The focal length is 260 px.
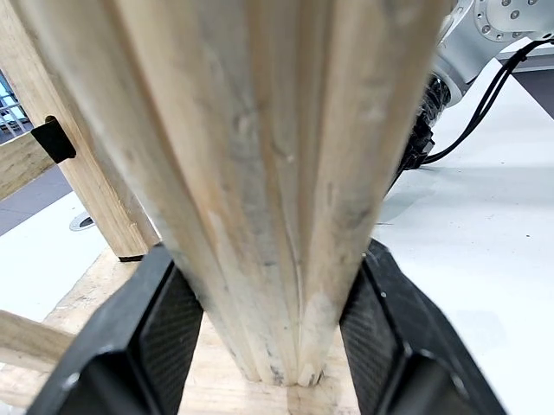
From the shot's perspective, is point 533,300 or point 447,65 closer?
point 533,300

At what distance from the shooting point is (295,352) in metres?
0.09

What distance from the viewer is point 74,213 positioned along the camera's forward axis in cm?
34.8

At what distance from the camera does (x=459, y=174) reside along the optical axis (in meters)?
0.27

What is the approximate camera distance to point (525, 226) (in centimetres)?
20.0

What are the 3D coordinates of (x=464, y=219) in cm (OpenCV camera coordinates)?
(15.5, -0.2, 21.6)

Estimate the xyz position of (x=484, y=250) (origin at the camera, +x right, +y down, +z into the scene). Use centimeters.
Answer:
(15.0, 2.1, 19.0)

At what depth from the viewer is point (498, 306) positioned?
0.513 feet

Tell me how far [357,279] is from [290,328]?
0.03 meters

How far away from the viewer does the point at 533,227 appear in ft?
0.65

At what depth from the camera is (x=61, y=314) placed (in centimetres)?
20.8

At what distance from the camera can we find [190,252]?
0.199 ft

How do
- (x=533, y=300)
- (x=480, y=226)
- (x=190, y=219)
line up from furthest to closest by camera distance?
(x=480, y=226)
(x=533, y=300)
(x=190, y=219)

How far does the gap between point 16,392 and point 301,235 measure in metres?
0.21

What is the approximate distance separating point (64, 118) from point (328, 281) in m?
0.21

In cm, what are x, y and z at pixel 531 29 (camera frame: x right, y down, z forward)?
(20.5, -15.4, 20.4)

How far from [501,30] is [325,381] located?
0.977ft

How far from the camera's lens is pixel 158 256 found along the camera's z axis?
0.07m

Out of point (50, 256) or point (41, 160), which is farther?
point (50, 256)

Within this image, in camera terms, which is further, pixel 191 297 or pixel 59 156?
pixel 59 156

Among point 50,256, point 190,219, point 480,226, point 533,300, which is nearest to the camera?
point 190,219

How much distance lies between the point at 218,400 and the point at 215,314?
2.88 inches
